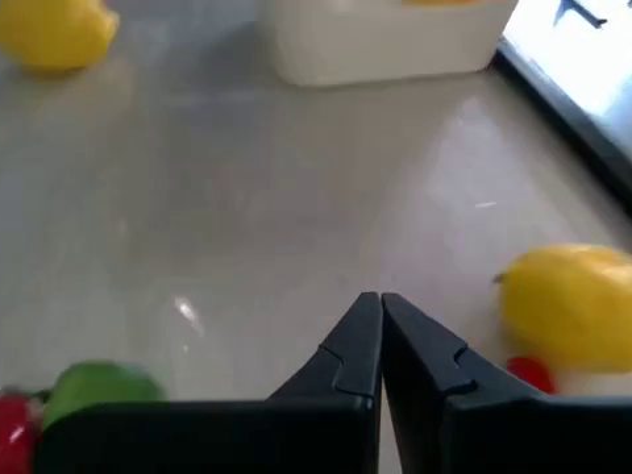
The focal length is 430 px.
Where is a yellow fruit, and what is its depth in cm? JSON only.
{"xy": [591, 320], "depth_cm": 16.3}
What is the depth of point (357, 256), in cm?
22.3
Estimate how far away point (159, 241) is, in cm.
21.5
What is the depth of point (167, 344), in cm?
18.3
